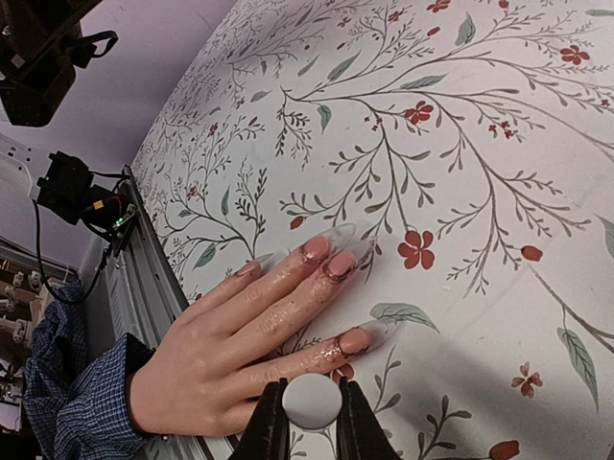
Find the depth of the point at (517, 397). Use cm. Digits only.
8.4

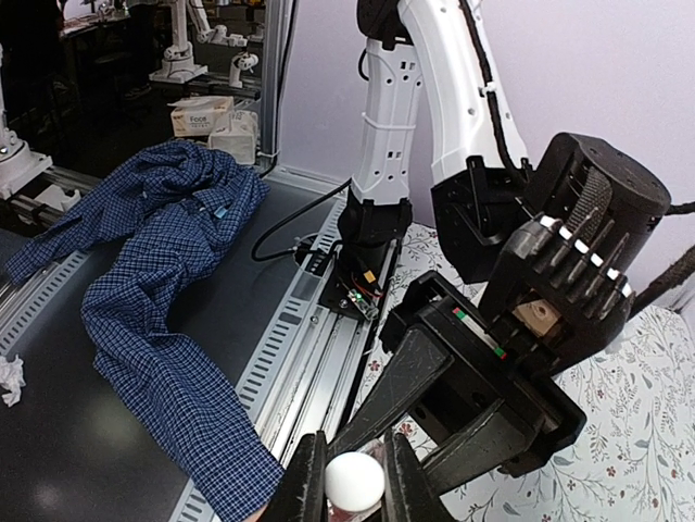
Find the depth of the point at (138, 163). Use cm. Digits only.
58.9

